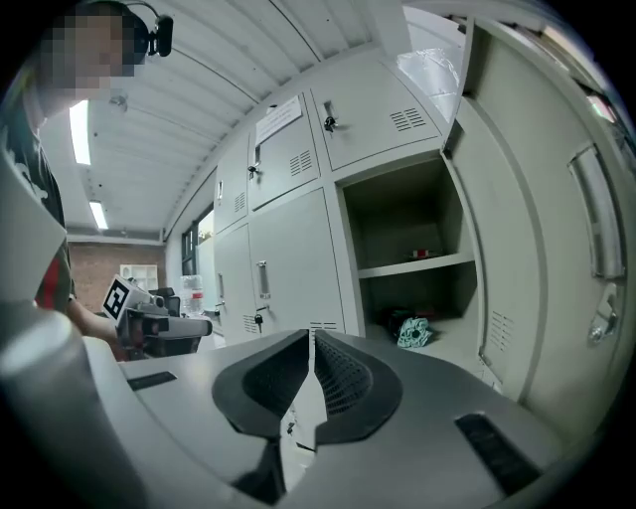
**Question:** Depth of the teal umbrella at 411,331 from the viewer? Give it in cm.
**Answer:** approximately 30.5 cm

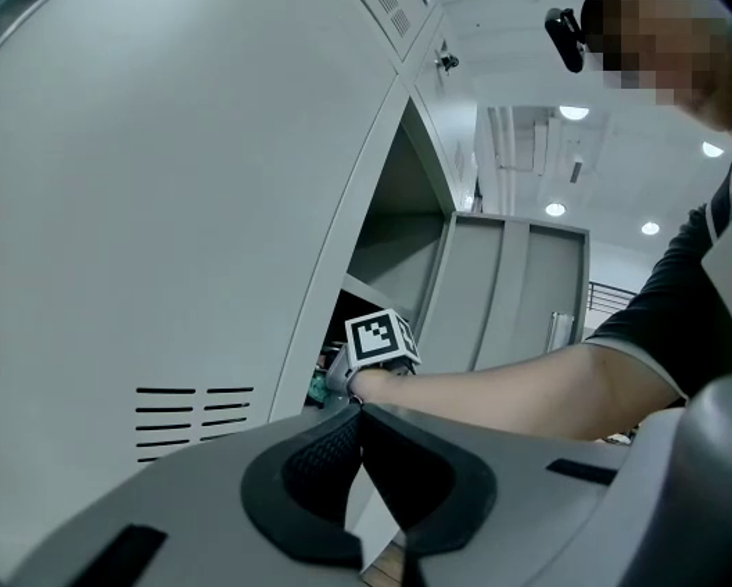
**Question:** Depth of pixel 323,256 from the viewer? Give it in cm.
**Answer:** approximately 14.3 cm

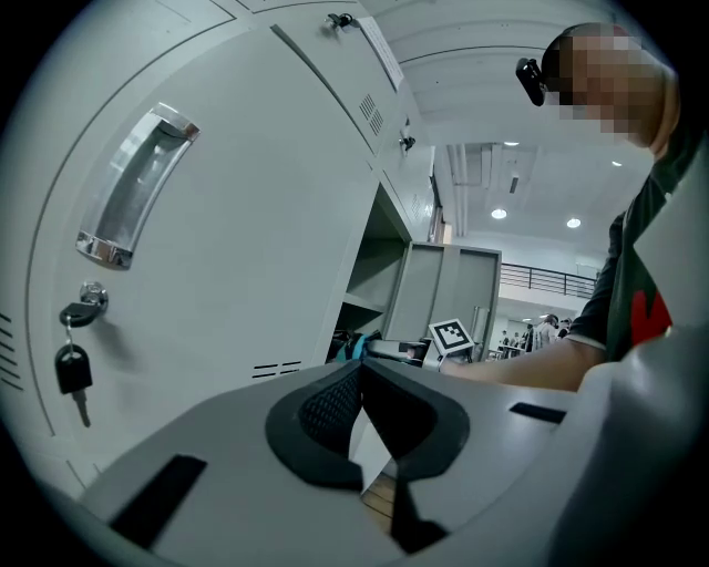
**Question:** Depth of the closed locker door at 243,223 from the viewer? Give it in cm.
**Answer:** approximately 12.0 cm

